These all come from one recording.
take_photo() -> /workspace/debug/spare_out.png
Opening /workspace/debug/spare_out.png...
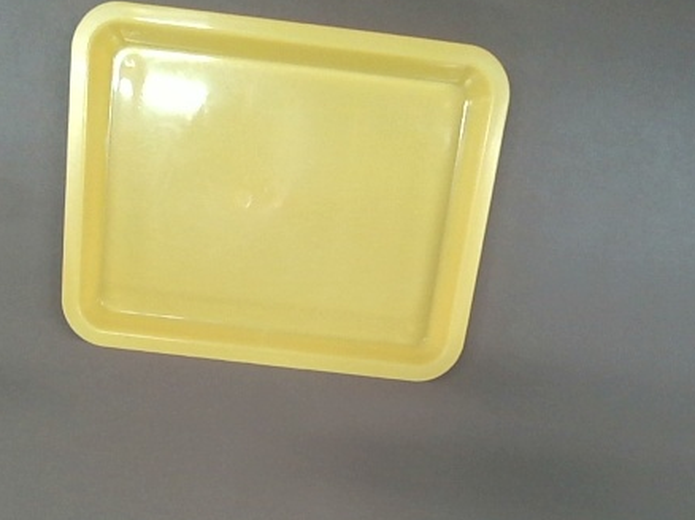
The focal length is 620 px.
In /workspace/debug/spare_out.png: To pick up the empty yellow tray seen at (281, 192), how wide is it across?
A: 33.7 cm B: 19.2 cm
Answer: A
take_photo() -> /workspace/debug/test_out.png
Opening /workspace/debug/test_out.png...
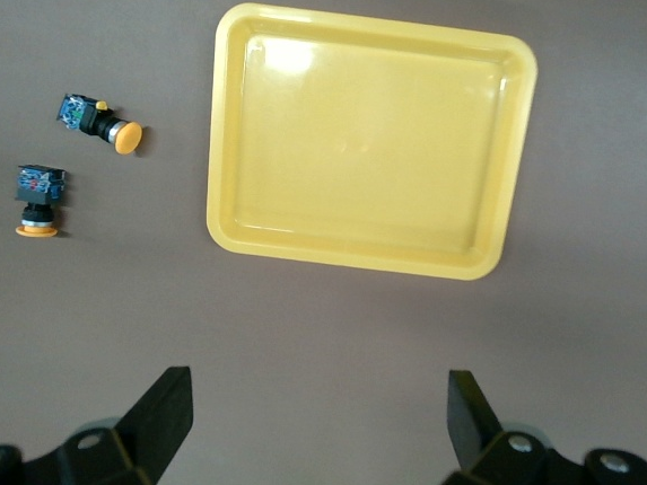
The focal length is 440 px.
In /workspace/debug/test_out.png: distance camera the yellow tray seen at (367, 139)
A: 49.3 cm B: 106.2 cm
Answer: A
